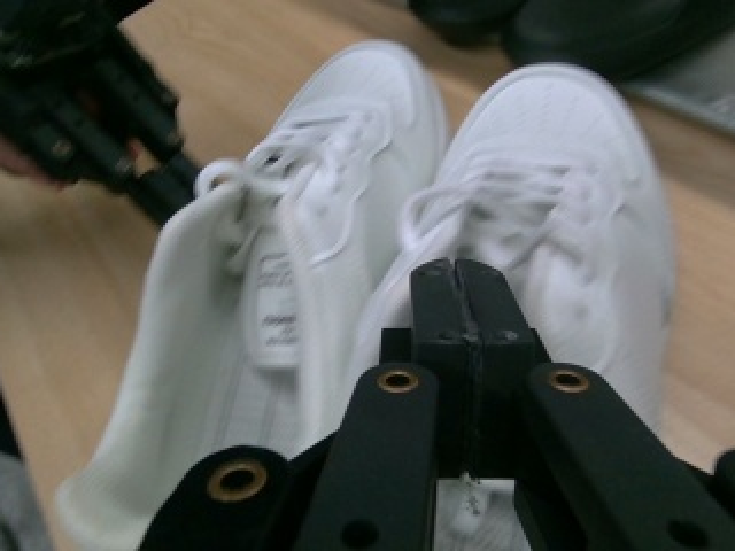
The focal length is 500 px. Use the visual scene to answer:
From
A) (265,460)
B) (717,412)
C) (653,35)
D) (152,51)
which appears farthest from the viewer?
(152,51)

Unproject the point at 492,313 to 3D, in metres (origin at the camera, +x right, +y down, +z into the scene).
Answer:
(0.022, 0.007, 0.085)

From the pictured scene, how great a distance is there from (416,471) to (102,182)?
0.710 ft

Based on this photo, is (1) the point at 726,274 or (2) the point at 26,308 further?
(2) the point at 26,308

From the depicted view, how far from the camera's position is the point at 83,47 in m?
0.23

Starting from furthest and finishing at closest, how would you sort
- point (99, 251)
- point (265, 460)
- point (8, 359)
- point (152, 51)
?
point (152, 51) → point (99, 251) → point (8, 359) → point (265, 460)

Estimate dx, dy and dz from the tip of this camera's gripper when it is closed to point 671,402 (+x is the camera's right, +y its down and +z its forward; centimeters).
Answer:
(10.0, 4.2, 7.3)

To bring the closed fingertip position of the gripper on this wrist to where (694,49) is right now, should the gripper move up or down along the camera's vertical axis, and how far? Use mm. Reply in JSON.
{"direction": "up", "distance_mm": 139}

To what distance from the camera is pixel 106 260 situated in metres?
0.33

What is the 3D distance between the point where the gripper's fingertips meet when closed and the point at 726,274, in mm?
167

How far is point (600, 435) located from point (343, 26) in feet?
1.33

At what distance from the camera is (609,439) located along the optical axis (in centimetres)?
5.8

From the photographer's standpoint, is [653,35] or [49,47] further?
[653,35]

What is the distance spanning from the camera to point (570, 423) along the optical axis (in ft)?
0.20

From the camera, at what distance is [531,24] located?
10.70 inches

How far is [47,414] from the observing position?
0.28m

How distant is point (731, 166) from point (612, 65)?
0.08 m

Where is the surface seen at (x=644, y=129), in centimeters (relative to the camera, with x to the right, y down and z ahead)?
(15.1, -8.0, 25.9)

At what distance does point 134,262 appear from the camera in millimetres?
317

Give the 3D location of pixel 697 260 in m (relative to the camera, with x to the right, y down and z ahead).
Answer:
(0.149, -0.007, 0.211)

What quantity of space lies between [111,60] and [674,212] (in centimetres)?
27.5

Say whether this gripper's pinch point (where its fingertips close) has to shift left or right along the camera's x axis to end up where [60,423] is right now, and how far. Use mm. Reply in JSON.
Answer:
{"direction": "left", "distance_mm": 176}

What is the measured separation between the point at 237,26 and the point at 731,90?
38.1 cm

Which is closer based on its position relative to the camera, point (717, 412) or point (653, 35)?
point (717, 412)

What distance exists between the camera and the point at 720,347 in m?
0.19

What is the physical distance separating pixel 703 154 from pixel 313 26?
1.010ft

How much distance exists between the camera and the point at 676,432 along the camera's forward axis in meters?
0.18
